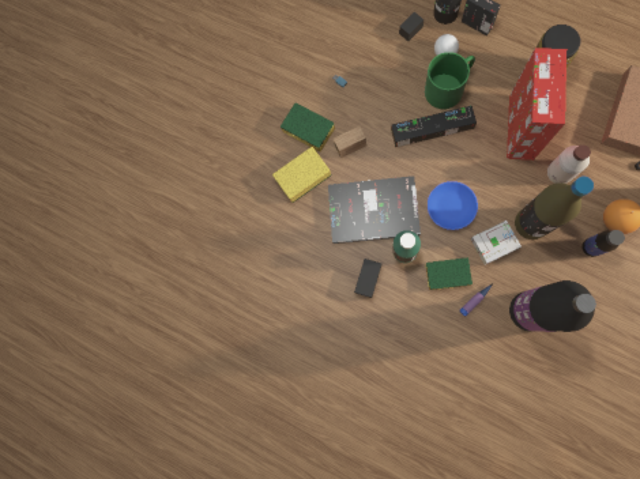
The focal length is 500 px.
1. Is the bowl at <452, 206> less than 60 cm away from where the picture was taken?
No.
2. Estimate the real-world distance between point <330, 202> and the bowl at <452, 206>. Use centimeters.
~28.0 cm.
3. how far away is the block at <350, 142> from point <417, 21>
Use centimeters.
~34.5 cm.
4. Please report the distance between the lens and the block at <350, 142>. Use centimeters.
~114.6 cm.
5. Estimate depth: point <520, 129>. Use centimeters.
~102.8 cm.
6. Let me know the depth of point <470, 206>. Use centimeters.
~112.5 cm.
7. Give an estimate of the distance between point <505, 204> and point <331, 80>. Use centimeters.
~51.1 cm.
